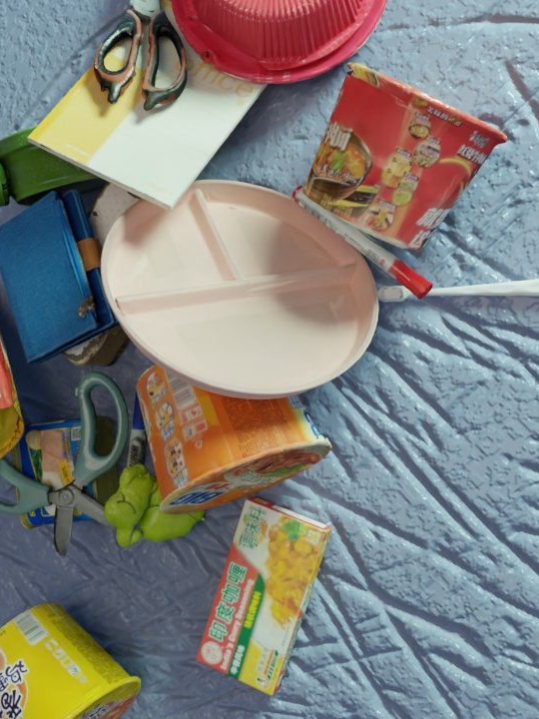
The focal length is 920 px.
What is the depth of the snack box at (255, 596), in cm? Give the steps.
Edges: (289, 509), (233, 677)
Real size: about 15.7 cm
Size in pixels = sqrt((289 - 233)^2 + (677 - 509)^2) = 177 px
Distance = focal length * real size / size in pixels = 920 * 15.7 / 177 = 81.6 cm
